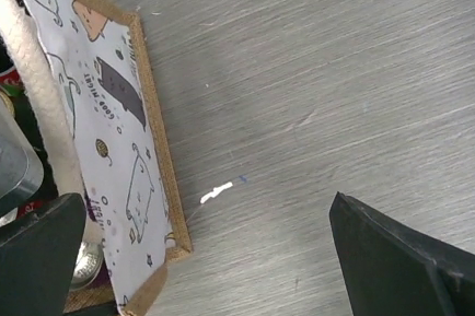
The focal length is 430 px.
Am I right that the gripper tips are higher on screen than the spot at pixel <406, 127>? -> Nope.
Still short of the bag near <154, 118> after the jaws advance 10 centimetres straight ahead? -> yep
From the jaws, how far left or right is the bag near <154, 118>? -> Measured sideways from the fingers, the position of the bag near <154, 118> is 4.7 centimetres left.
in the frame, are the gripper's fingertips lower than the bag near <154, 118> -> Yep.
